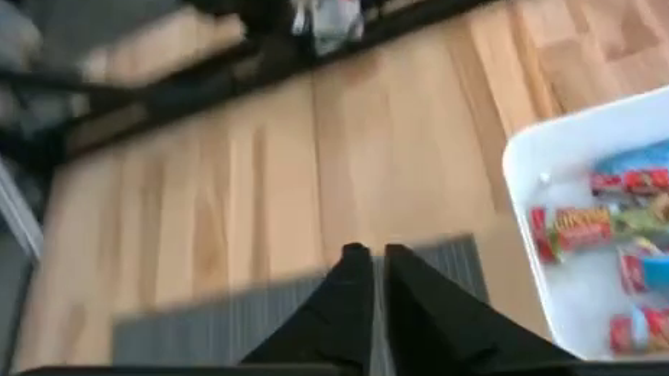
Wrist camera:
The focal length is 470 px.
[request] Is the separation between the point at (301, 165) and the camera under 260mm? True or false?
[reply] false
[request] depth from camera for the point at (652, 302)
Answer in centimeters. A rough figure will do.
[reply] 27cm
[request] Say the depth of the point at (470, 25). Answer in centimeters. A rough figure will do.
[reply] 43cm
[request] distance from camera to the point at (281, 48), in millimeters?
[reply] 472mm
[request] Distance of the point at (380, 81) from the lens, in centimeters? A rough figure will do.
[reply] 45cm
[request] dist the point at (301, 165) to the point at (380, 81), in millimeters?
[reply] 110mm
